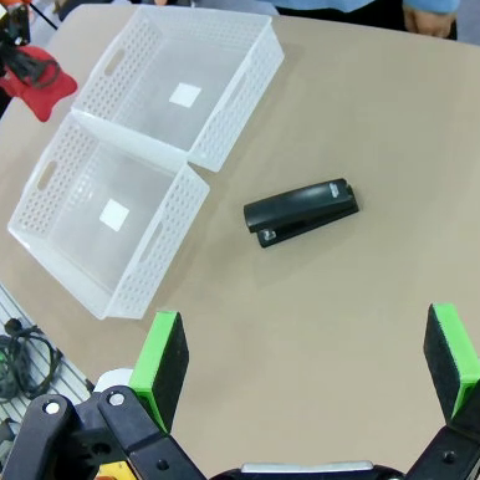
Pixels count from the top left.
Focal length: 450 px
**Question:** What would the small black stapler measure tip to tip in millimeters? Digits only.
**Answer:** 112

**Question:** please estimate depth for the small white label at [115, 213]
Report lengths in millimeters. Digits only.
**Answer:** 619

